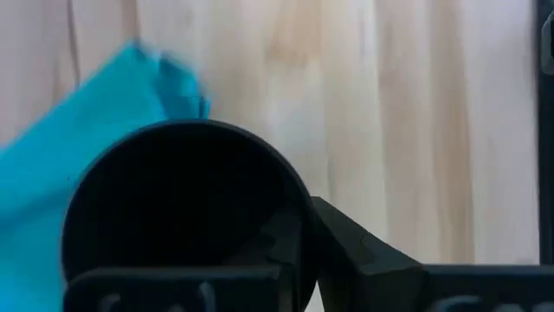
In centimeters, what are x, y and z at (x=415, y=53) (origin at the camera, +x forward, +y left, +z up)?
(22.8, -11.2, 8.7)

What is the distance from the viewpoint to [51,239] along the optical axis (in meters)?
0.18

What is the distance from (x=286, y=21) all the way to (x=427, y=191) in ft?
0.59

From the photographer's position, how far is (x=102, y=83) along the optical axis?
0.597 feet

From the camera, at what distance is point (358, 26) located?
8.73 inches

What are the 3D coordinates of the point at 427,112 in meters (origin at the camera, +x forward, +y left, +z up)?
(0.231, -0.122, 0.039)

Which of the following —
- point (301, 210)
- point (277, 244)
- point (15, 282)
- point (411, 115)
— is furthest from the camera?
point (411, 115)

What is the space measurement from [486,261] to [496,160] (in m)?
0.09

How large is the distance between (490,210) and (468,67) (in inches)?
4.90

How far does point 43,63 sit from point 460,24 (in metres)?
0.32

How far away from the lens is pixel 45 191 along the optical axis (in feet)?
0.57

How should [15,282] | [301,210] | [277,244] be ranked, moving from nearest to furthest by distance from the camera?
[277,244] < [301,210] < [15,282]

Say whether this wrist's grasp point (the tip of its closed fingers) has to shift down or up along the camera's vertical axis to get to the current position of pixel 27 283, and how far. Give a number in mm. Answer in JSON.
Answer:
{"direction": "down", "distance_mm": 60}

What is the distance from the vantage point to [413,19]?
0.747 feet

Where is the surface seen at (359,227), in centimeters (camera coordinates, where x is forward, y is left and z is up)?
(7.7, -2.2, -1.9)

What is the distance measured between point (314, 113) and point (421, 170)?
0.332 feet

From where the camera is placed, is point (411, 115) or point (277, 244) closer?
point (277, 244)

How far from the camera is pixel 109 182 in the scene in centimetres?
10.6

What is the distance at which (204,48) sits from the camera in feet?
0.68

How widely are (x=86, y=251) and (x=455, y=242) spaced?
0.26 metres

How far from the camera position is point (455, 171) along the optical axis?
0.24 metres

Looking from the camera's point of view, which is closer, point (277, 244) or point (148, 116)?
point (277, 244)

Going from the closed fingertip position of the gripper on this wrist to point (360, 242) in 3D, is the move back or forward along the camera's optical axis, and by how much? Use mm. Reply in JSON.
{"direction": "back", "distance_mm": 41}

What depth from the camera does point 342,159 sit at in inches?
8.75

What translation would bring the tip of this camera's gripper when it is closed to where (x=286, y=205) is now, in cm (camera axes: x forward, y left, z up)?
(-1.5, 0.8, 0.3)

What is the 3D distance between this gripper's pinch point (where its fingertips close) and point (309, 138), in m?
0.12
